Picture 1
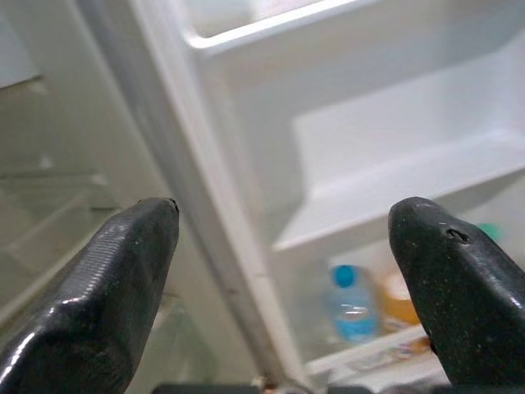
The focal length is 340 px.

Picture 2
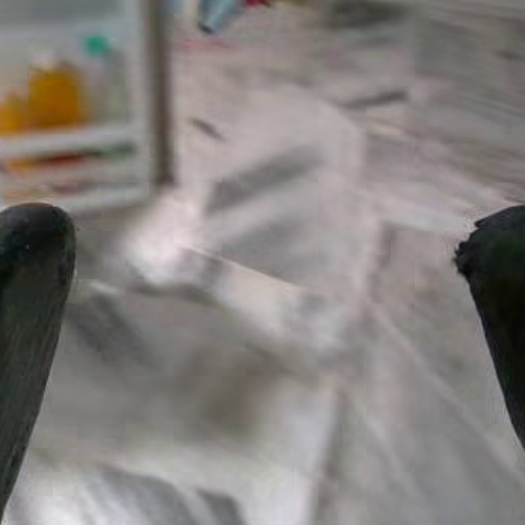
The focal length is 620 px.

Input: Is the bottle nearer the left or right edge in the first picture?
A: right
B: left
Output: A
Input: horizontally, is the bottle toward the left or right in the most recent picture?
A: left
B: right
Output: A
